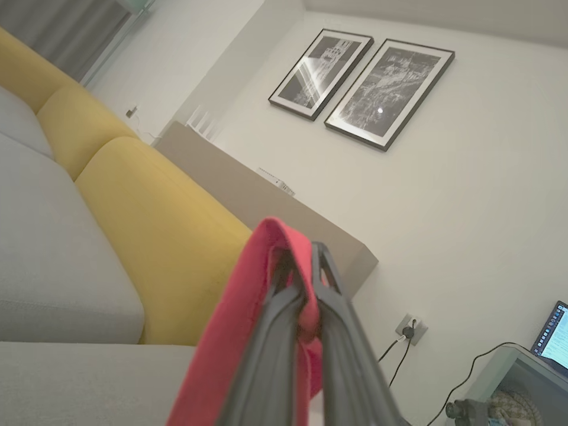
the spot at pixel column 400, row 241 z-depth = 4.1 ft
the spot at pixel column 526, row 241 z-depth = 3.3 ft
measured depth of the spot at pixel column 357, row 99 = 5.4 ft
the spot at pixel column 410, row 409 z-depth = 3.2 ft
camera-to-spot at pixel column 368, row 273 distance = 4.0 ft
